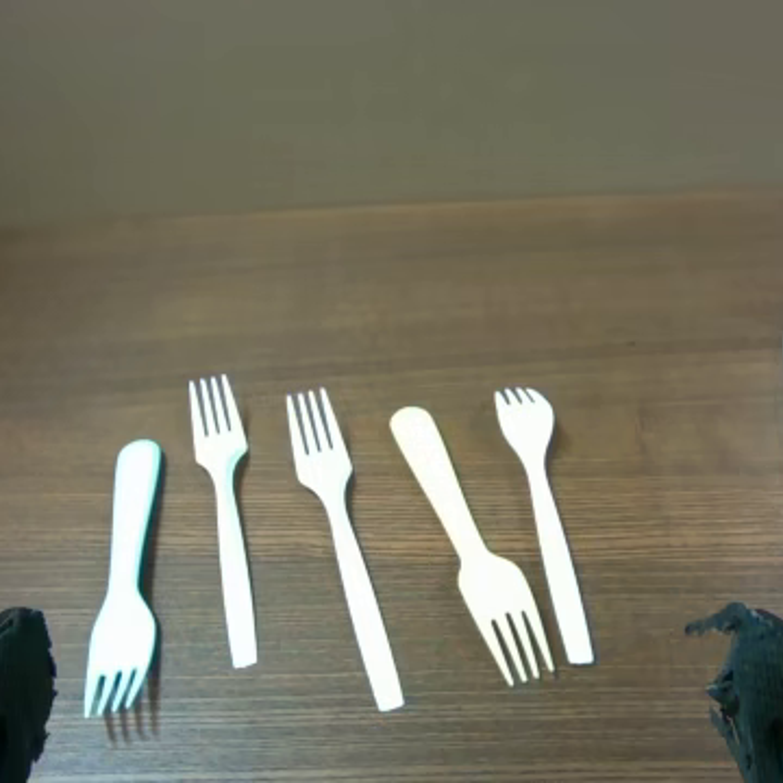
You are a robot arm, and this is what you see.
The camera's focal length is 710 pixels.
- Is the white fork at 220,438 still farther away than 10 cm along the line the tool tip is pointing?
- yep
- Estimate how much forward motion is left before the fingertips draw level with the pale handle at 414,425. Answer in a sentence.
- Along the gripper's pointing direction, the pale handle at 414,425 lies ahead of the fingertips by 25.5 cm.
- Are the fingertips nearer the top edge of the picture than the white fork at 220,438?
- Nope.
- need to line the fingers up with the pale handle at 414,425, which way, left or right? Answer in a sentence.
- Horizontally, the pale handle at 414,425 is offset from the gripper to the right.
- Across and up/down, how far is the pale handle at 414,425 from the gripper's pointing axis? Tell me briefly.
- You'd move 1.1 cm right and 10.6 cm down.
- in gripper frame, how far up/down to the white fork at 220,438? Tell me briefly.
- Move the gripper 11.5 cm down.
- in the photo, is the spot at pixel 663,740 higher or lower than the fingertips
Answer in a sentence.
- The spot at pixel 663,740 is lower in the photo.
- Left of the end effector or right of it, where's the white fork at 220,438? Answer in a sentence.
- With respect to the fingers, the white fork at 220,438 is located on the left.
